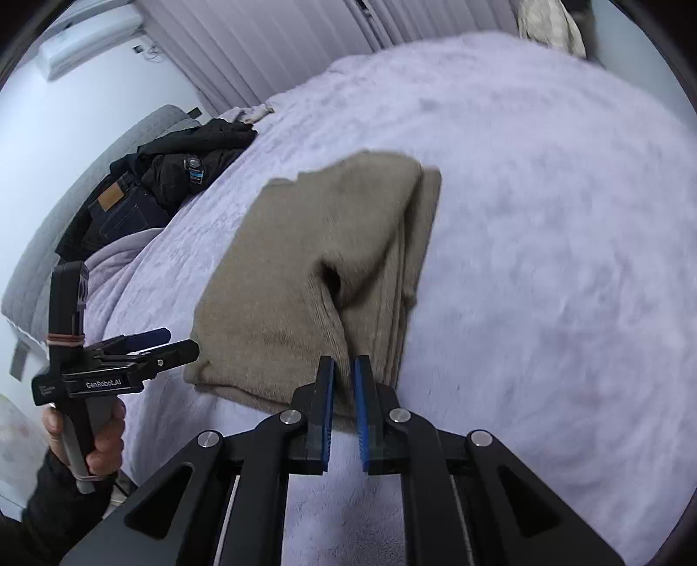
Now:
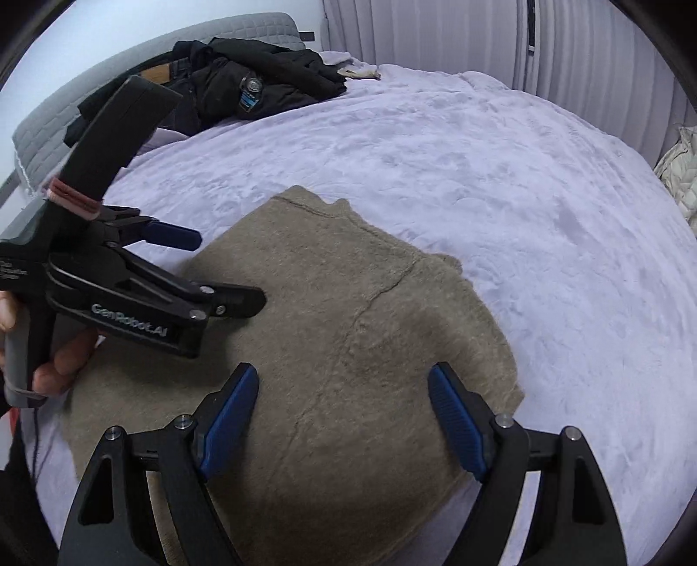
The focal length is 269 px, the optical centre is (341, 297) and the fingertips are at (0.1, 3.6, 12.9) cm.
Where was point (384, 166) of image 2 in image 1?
[314, 151]
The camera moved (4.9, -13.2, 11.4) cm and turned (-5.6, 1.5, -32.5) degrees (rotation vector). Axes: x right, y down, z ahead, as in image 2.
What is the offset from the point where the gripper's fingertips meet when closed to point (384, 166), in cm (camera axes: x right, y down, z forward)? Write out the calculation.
Match in image 1: (314, 151)
Lens distortion: too large to triangulate
Depth by eye ≈ 27.5 cm
Right of the camera ≈ 4.8 cm
Down from the camera ≈ -14.8 cm
Offset = (right, down, depth) - fingertips = (4.8, -14.8, 27.5) - (0.1, 3.6, 12.9) = (4.7, -18.4, 14.6) cm
Is that point where the fingertips would close? no
